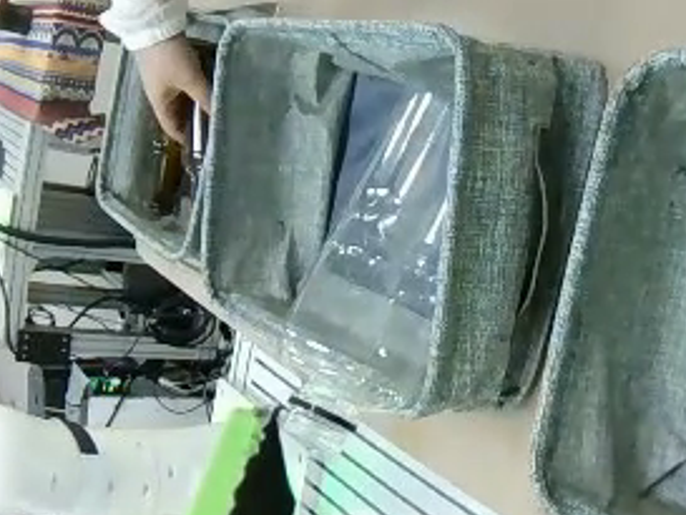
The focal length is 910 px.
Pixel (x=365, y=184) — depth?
0.690 m
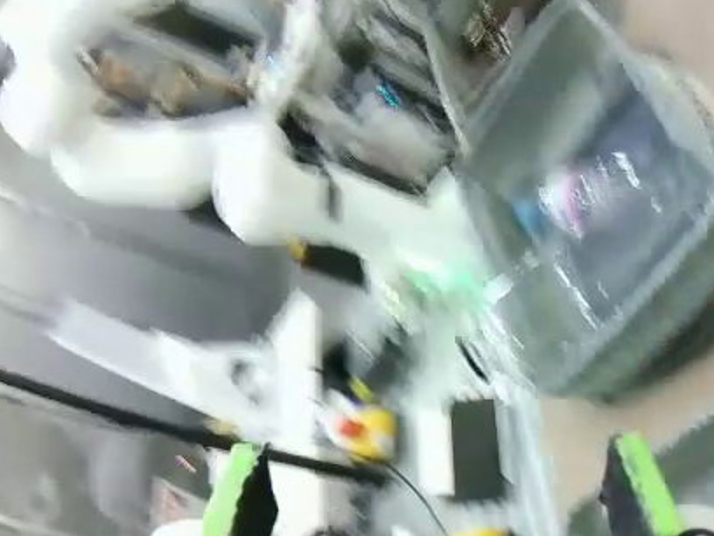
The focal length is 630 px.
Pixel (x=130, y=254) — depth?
3.538 m
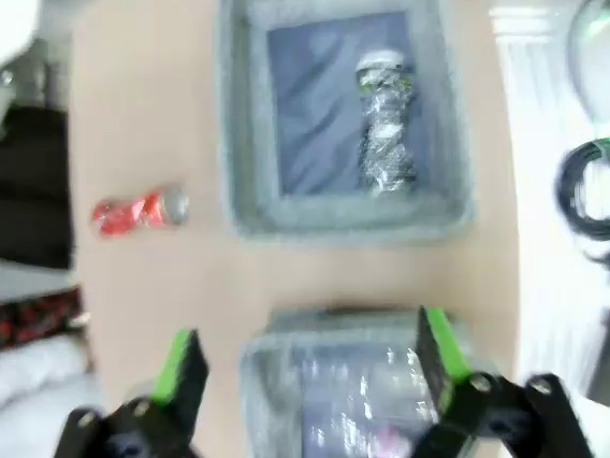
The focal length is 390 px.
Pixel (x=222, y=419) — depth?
0.483 m
